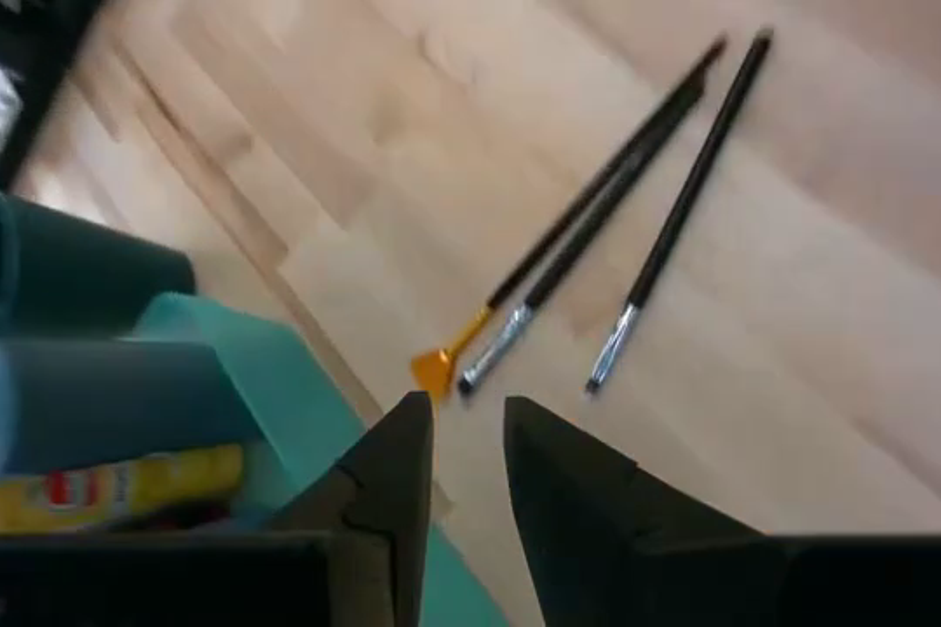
Question: Which of the silver ferrule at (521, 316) or the thin paintbrush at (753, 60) has the larger y coordinate if y increases downward in the image?
Answer: the silver ferrule

Question: Which of the silver ferrule or the thin paintbrush survives longer if the picture is cropped upward from its bottom?
Answer: the thin paintbrush

Question: If every pixel's y is replaced by the image height minus y, which side of the thin paintbrush does the silver ferrule land on, right or left?
Answer: left

Question: Would nudging the silver ferrule rightward in the camera's view give it more room from the thin paintbrush?
Answer: no

